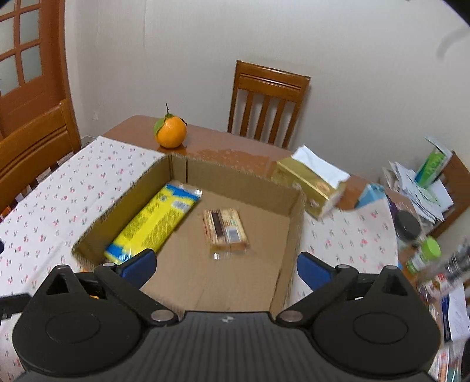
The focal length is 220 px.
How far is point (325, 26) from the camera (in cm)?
73.1
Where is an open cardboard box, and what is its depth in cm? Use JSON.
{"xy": [290, 205], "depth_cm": 37.3}
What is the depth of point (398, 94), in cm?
78.2
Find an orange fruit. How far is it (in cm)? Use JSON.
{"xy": [170, 135], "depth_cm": 48.8}
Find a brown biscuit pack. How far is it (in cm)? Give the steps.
Pixel: (224, 230)
Endpoints: (205, 231), (243, 228)
Apparent span = √((243 − 205)² + (231 − 228)²) = 38 px
Physical span ≈ 5.7 cm
Distance from the camera = focal length × physical span ÷ apparent span = 220 × 5.7 ÷ 38 = 33.0 cm
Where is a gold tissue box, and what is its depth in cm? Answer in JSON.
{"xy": [311, 187], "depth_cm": 38.2}
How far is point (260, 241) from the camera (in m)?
0.34
